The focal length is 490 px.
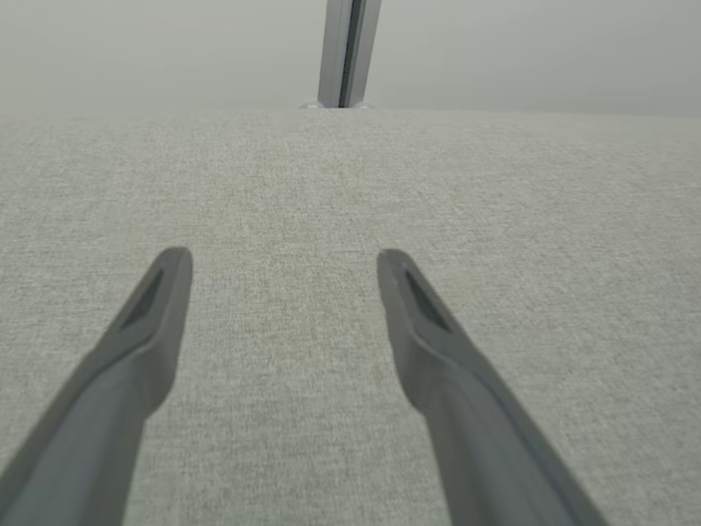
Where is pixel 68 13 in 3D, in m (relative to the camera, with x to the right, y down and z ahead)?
(-0.324, -0.287, 0.509)

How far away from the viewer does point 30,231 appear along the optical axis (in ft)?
0.696

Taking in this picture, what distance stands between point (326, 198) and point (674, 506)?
183 mm

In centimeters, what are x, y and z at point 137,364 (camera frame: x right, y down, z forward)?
(-3.3, 1.6, 7.4)

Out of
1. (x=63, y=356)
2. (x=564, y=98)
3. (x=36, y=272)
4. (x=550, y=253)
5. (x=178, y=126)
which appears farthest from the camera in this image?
(x=564, y=98)

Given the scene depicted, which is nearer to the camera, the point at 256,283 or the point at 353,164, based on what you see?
the point at 256,283

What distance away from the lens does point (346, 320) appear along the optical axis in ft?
0.639

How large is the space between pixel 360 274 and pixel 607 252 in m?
0.123

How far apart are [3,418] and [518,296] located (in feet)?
0.647

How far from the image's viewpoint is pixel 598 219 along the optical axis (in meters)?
0.267

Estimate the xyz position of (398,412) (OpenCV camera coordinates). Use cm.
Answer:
(1.6, 5.0, 16.8)

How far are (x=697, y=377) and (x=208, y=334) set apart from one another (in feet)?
0.604

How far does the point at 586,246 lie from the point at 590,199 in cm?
4.6

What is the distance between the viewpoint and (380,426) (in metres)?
0.164

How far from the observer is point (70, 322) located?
0.177 metres

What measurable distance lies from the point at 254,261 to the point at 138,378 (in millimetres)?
141

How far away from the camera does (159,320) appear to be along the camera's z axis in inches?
3.14

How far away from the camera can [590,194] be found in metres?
0.286

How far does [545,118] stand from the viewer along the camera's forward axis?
372 millimetres

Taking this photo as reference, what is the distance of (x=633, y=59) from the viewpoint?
0.684 meters

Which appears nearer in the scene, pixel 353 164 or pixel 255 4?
pixel 353 164

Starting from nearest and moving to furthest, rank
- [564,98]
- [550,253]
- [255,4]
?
1. [550,253]
2. [255,4]
3. [564,98]
